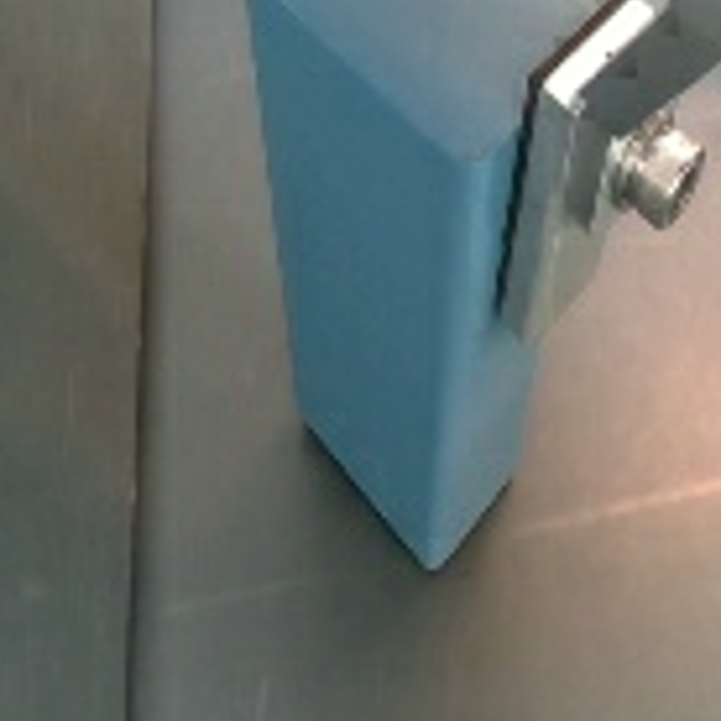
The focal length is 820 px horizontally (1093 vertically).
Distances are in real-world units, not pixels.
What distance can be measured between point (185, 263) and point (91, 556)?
7.9 cm

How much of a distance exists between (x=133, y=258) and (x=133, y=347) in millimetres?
23

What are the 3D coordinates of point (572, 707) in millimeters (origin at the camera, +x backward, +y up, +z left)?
(-177, -56, -46)

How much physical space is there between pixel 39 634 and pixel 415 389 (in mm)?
84

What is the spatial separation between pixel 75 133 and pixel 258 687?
0.410ft

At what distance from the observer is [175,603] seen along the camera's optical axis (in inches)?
7.55

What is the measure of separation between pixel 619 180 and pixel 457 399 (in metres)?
0.048

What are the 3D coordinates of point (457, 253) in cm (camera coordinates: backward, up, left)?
(-12.1, 1.2, -1.4)

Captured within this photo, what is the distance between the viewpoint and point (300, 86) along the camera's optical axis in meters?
0.132

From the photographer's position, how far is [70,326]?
20.0 cm

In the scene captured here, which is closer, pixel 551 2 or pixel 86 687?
pixel 551 2

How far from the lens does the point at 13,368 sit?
0.600 feet

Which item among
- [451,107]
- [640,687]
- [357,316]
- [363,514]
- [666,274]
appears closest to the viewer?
[451,107]

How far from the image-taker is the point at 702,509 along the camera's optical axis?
0.642 ft

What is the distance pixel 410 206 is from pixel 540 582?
0.305ft

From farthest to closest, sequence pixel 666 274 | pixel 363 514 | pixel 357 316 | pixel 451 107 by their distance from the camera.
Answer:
pixel 666 274 → pixel 363 514 → pixel 357 316 → pixel 451 107

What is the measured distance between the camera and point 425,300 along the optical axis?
13.3 cm

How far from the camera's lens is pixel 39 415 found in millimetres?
183

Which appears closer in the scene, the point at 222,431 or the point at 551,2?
the point at 551,2

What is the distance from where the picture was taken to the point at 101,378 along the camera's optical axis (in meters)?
0.201

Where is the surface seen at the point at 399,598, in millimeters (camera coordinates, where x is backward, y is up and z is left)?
(-190, -41, -9)

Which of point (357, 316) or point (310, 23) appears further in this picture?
point (357, 316)

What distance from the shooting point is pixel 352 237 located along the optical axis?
0.143 meters
